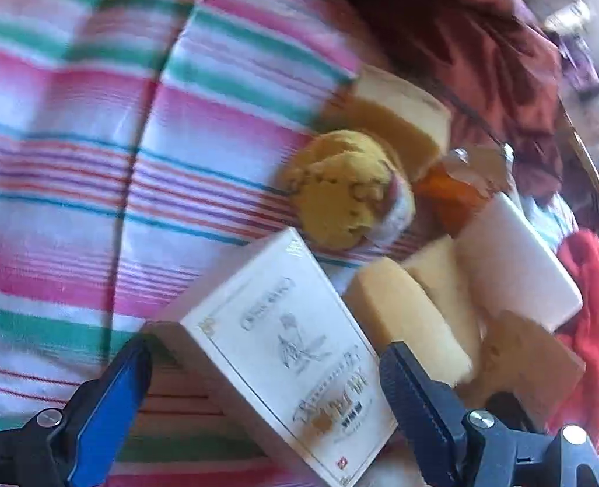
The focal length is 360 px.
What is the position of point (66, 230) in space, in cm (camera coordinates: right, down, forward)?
(-8.2, -0.5, 10.8)

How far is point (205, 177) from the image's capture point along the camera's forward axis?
14.2 centimetres

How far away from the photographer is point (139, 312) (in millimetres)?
118

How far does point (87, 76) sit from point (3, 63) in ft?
0.143

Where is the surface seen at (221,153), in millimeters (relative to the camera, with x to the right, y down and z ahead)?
(-33, -39, 148)

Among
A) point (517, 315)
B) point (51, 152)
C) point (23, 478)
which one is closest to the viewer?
point (23, 478)

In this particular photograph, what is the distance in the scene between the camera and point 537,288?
16.6 cm

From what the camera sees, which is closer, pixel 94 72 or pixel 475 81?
pixel 94 72

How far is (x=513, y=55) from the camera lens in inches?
8.79

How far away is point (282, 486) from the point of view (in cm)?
13.5

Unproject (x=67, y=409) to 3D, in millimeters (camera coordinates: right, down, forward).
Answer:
(-57, 42, 69)

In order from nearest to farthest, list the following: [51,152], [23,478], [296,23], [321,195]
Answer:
[23,478] → [51,152] → [321,195] → [296,23]

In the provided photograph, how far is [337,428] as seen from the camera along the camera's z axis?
0.112 meters

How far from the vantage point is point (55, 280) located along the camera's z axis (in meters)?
0.103

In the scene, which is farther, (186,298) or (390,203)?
(390,203)

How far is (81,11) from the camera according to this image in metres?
0.125

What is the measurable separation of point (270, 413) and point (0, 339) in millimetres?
96

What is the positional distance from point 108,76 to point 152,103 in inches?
0.95

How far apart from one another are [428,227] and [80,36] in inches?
8.80

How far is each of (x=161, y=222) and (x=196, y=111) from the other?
5.3cm

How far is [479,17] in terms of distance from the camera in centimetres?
20.7

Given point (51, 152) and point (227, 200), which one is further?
point (227, 200)

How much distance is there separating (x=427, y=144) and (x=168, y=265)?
0.135 m
